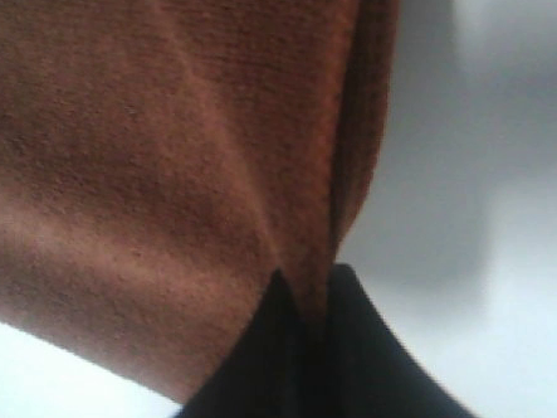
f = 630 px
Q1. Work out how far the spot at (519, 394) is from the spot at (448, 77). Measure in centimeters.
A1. Approximately 8.7 centimeters

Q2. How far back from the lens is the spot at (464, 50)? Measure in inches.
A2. Approximately 4.6 inches

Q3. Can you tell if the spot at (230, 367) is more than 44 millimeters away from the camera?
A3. Yes

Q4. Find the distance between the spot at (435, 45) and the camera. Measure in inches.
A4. Approximately 4.7 inches

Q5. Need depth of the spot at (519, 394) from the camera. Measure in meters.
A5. Approximately 0.162 meters

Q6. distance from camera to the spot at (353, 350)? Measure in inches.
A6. Approximately 3.5 inches

